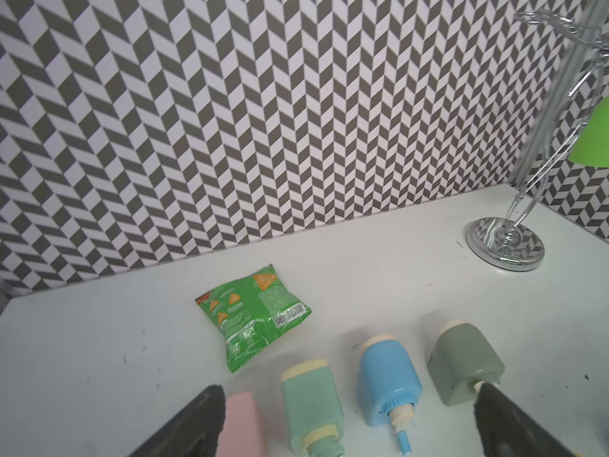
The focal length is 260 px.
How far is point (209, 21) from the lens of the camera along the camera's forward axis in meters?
0.380

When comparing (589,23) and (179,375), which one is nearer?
(179,375)

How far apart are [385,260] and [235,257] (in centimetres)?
30.5

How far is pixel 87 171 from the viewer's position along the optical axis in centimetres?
43.9

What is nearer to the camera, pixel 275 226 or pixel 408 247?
pixel 408 247

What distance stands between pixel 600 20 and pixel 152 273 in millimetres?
1006

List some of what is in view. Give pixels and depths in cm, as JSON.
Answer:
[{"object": "green snack bag", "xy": [251, 316], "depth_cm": 37.2}]

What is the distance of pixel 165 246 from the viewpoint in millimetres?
534

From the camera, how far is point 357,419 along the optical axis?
0.961 ft

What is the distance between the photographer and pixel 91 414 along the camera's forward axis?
1.107ft

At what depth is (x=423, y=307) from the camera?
0.405 meters

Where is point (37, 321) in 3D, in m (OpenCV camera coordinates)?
(-0.422, 0.142, 0.458)

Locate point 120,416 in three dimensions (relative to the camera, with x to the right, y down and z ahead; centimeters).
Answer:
(-22.4, 21.6, 33.1)

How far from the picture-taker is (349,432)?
0.284 m

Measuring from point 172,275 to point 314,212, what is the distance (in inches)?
12.05

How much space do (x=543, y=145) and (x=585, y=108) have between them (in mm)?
103

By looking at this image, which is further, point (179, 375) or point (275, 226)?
point (275, 226)

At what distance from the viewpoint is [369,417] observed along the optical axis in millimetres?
271
